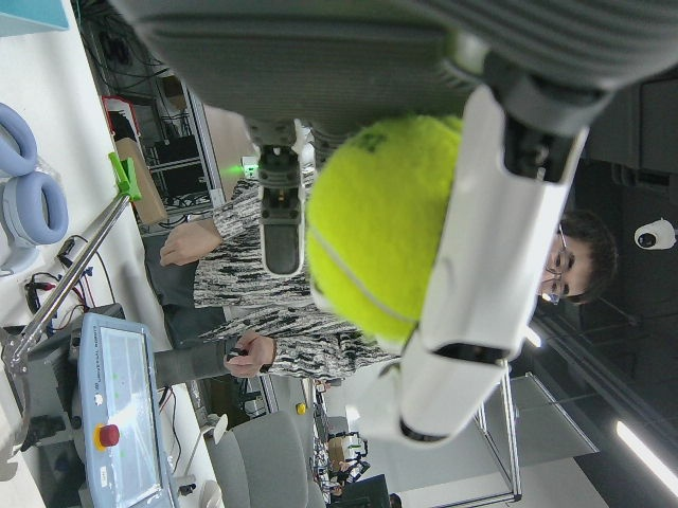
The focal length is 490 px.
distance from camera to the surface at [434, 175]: 0.096 m
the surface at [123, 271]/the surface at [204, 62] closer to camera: the surface at [204, 62]
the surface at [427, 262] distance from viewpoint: 0.102 m
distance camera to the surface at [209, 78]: 0.087 m
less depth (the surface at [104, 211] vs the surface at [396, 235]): the surface at [396, 235]
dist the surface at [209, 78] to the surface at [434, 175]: 0.046 m
